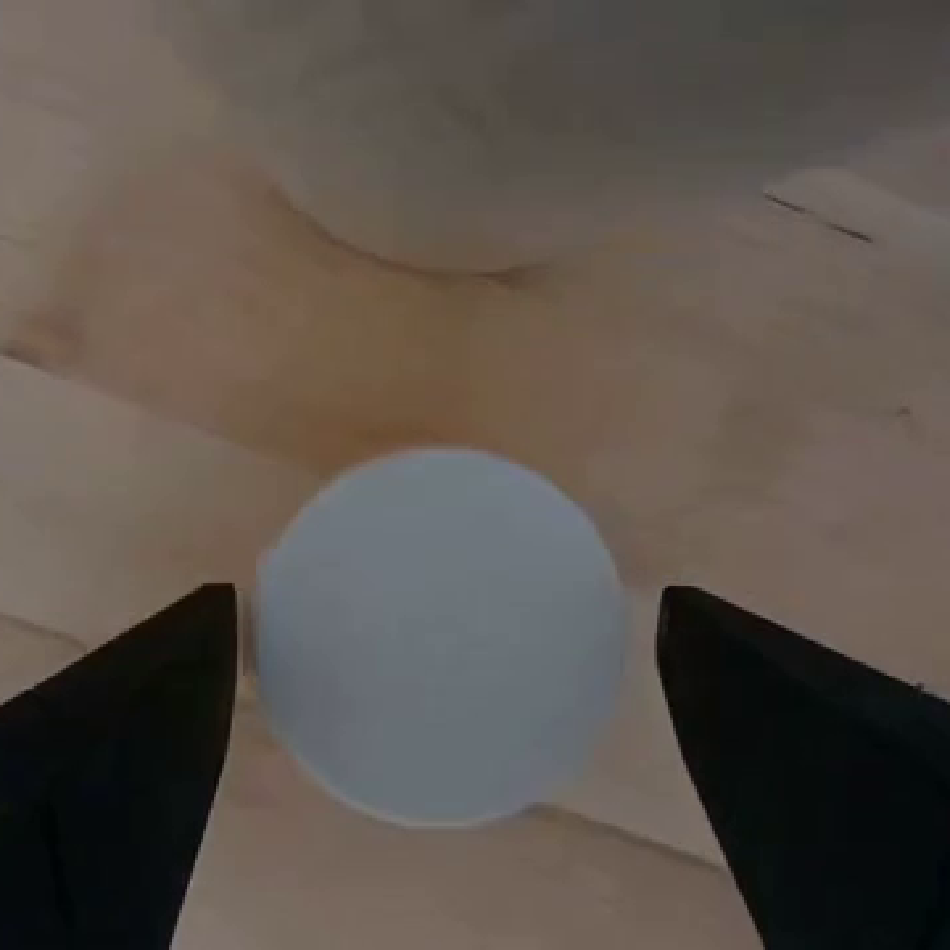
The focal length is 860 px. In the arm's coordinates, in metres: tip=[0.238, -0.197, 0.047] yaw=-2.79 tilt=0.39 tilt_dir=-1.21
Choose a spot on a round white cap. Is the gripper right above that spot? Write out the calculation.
Round white cap: at (439, 634)
Where the gripper would land: (467, 633)
Gap right in the image ~ -0.004 m
Gap up in the image ~ 0.001 m
Image right, in the arm's axes = (cos(yaw), sin(yaw)) = (cos(-2.79), sin(-2.79)) = (-0.939, -0.344)
Image up, in the arm's axes = (-sin(yaw), cos(yaw)) = (0.344, -0.939)
Move = gap right * image right + gap up * image up = -0.004 * (-0.939, -0.344) + 0.001 * (0.344, -0.939) = (0.004, 0.000) m
New position = tip + move = (0.238, -0.197) + (0.004, 0.000) = (0.242, -0.197) m
Length of the move = sqrt(0.004**2 + 0.000**2) = 0.004 m
Lined up (within 0.02 m)? 0.004 < 0.02, so yes
